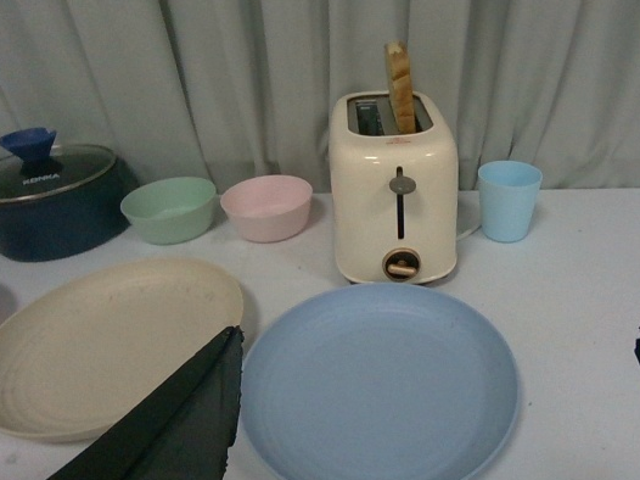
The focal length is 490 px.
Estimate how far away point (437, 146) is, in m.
0.465
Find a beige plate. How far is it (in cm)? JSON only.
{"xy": [84, 353], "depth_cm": 45.3}
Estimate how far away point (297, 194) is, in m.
0.662
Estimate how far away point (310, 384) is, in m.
0.411
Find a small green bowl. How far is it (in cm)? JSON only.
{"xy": [170, 223], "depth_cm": 60.0}
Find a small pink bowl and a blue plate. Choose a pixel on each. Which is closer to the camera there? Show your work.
Small pink bowl: at (265, 219), depth ≈ 58.9 cm
Blue plate: at (379, 400), depth ≈ 39.7 cm
Depths: 39.7 < 58.9
Answer: blue plate
